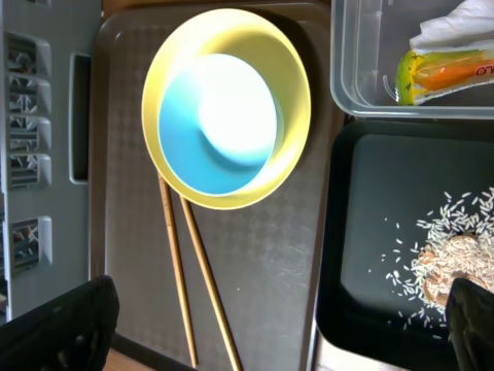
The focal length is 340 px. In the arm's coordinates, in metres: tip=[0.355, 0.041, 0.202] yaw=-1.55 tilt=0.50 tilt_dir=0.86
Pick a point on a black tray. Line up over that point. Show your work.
Black tray: pixel (400, 161)
Where the gripper would land: (371, 202)
Offset right in the picture ≈ 0.023 m
Offset up in the picture ≈ 0.036 m
Picture right, in the arm's axes = (cos(yaw), sin(yaw)) = (cos(-1.55), sin(-1.55)) = (0.021, -1.000)
Picture up, in the arm's axes = (-sin(yaw), cos(yaw)) = (1.000, 0.021)
Move = offset right * picture right + offset up * picture up = 0.023 * (0.021, -1.000) + 0.036 * (1.000, 0.021) = (0.036, -0.022) m
Target = tip + move = (0.355, 0.041) + (0.036, -0.022) = (0.391, 0.019) m
Distance to move = sqrt(0.036^2 + (-0.022)^2) = 0.042 m
Lined up before the move (within 0.02 m)? 0.042 >= 0.02, so no
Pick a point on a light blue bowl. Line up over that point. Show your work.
Light blue bowl: pixel (217, 109)
Where the gripper would land: (371, 202)
Offset right in the picture ≈ -0.152 m
Offset up in the picture ≈ 0.084 m
Picture right, in the arm's axes = (cos(yaw), sin(yaw)) = (cos(-1.55), sin(-1.55)) = (0.021, -1.000)
Picture up, in the arm's axes = (-sin(yaw), cos(yaw)) = (1.000, 0.021)
Move = offset right * picture right + offset up * picture up = -0.152 * (0.021, -1.000) + 0.084 * (1.000, 0.021) = (0.081, 0.154) m
Target = tip + move = (0.355, 0.041) + (0.081, 0.154) = (0.436, 0.195) m
Distance to move = sqrt(0.081^2 + 0.154^2) = 0.174 m
Lined up before the move (within 0.02 m)? 0.174 >= 0.02, so no
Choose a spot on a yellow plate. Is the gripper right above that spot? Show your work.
Yellow plate: pixel (234, 32)
Where the gripper would land: (371, 202)
Offset right in the picture ≈ -0.129 m
Offset up in the picture ≈ 0.154 m
Picture right, in the arm's axes = (cos(yaw), sin(yaw)) = (cos(-1.55), sin(-1.55)) = (0.021, -1.000)
Picture up, in the arm's axes = (-sin(yaw), cos(yaw)) = (1.000, 0.021)
Move = offset right * picture right + offset up * picture up = -0.129 * (0.021, -1.000) + 0.154 * (1.000, 0.021) = (0.151, 0.132) m
Target = tip + move = (0.355, 0.041) + (0.151, 0.132) = (0.506, 0.173) m
Distance to move = sqrt(0.151^2 + 0.132^2) = 0.201 m
Lined up (within 0.02 m)? 0.201 >= 0.02, so no
